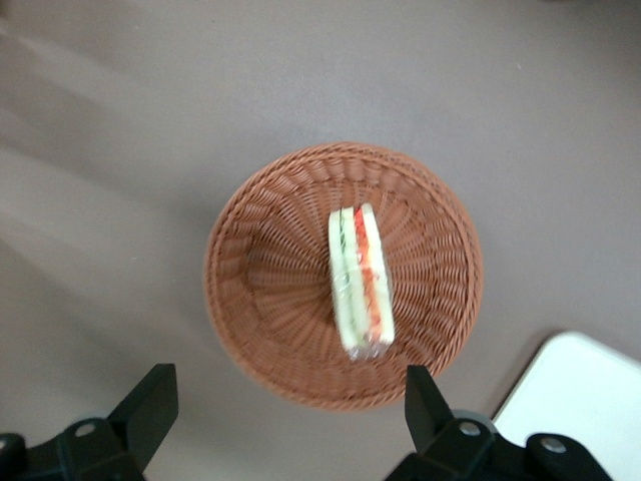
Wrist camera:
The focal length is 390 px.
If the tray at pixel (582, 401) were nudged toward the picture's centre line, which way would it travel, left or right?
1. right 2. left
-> 2
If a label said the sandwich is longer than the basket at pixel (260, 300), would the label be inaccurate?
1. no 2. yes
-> 2
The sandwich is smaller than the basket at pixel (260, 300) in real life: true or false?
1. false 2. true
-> 2
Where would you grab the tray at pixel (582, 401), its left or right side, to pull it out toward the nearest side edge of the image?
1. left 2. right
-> 2
